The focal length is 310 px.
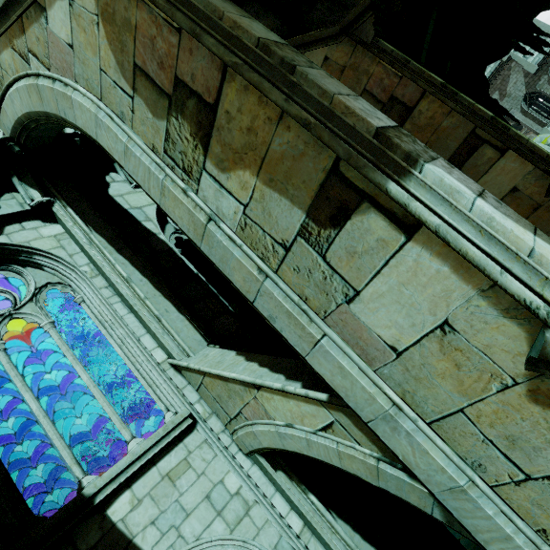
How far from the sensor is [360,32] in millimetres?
7062

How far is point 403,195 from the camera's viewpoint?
2.07 meters

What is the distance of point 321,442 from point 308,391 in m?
0.82

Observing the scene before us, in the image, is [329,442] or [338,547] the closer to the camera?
[329,442]

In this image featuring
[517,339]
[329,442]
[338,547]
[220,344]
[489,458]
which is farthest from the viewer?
[220,344]

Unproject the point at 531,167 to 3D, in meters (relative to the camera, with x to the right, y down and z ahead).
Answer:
(5.08, -2.12, 5.97)

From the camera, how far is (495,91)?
36.4 metres

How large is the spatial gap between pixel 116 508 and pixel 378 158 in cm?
594

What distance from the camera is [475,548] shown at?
21.4ft

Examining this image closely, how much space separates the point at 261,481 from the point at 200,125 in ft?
18.8

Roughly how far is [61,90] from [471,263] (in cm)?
566

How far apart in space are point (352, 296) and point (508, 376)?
1.26m

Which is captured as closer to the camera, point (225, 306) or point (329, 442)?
point (329, 442)

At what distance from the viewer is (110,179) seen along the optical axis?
855 centimetres

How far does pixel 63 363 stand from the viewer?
10937 mm

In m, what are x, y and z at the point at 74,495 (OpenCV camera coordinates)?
(-5.31, 5.84, 8.07)

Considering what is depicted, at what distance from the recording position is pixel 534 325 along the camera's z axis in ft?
6.27

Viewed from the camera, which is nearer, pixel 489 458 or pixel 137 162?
pixel 489 458

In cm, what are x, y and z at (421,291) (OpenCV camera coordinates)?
(112, 13, 231)

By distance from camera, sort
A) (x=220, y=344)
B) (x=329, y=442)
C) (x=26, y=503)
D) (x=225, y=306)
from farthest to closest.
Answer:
(x=225, y=306)
(x=220, y=344)
(x=26, y=503)
(x=329, y=442)

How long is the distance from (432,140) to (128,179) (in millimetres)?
7832

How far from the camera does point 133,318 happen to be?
6.53 metres

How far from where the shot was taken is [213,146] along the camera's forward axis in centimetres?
314
